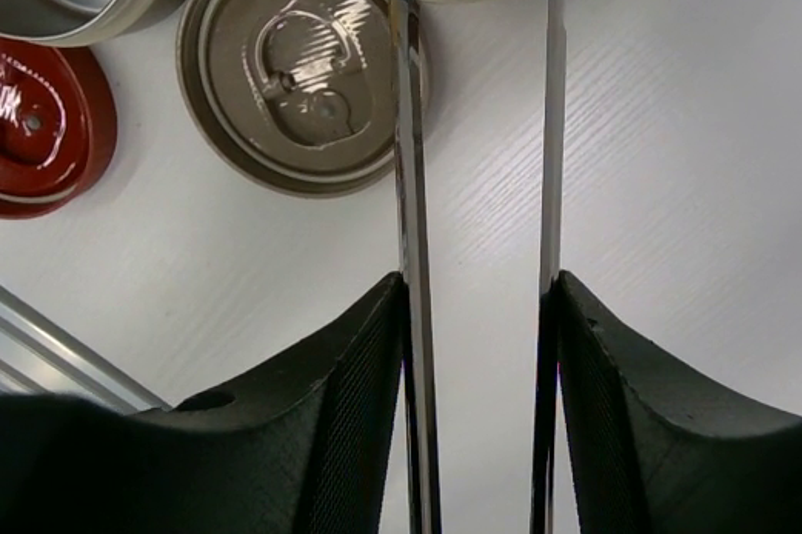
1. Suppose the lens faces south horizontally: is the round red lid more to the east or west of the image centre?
East.
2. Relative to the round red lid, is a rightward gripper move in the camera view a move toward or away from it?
Away from.
